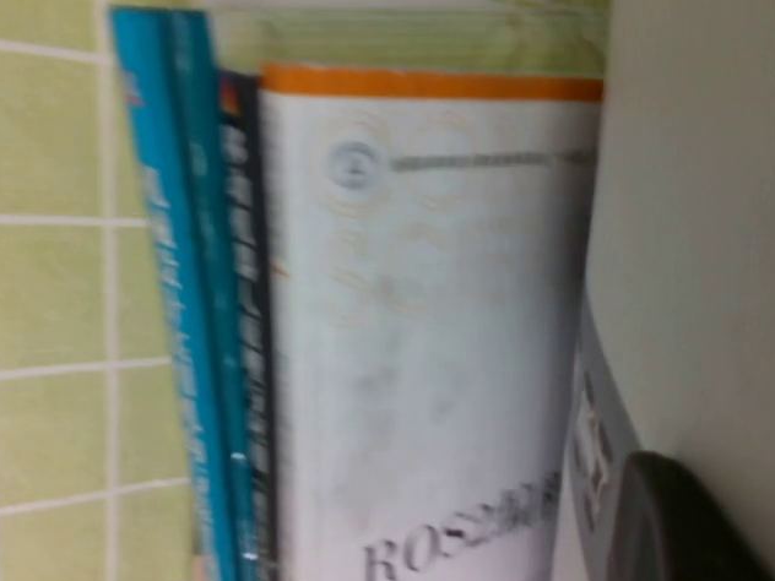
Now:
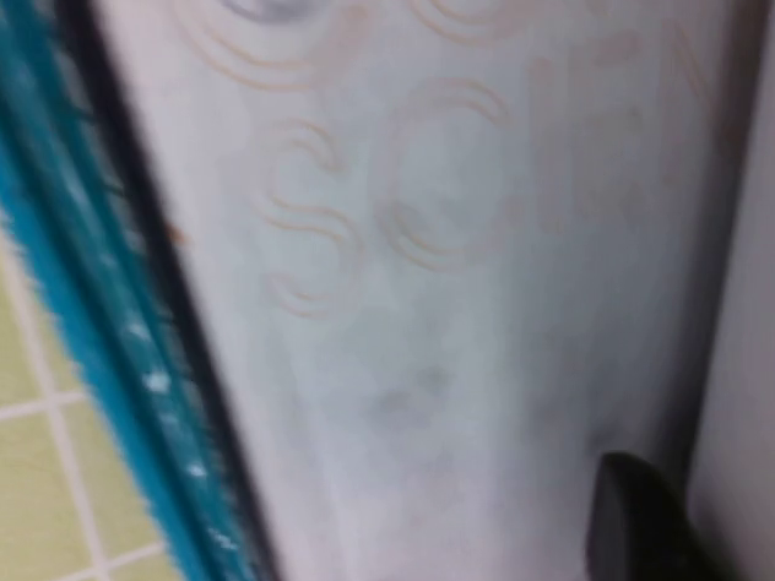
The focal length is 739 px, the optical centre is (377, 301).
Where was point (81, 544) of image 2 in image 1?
[102, 472]
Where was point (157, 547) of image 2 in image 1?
[152, 483]
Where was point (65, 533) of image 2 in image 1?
[94, 462]
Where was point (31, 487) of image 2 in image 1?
[81, 423]
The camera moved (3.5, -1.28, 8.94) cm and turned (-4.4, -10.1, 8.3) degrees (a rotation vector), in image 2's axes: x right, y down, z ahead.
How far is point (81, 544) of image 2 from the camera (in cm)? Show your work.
In image 1: (102, 472)
Lens distortion: small
Without the rotation = (102, 472) rotated by (4.4, 10.1, -8.3) degrees = (267, 433)
Shift in x = 267 - 81 = 186 px
Pixels from centre = 267 - 377 = -110 px
Depth = (focal length * move right - pixels from centre * move ahead) / shift = (739 * 3.5 - (-110) * 8.94) / 186 = (2586.5 - (-983.4)) / 186 = 3569.9 / 186 = 19.2 cm
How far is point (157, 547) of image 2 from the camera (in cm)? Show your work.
In image 1: (152, 483)
Lens distortion: small
Without the rotation = (152, 483) rotated by (4.4, 10.1, -8.3) degrees = (313, 439)
Shift in x = 313 - 157 = 156 px
Pixels from centre = 313 - 377 = -64 px
Depth = (focal length * move right - pixels from centre * move ahead) / shift = (739 * 3.5 - (-64) * 8.94) / 156 = (2586.5 - (-572.16)) / 156 = 3158.66 / 156 = 20.2 cm
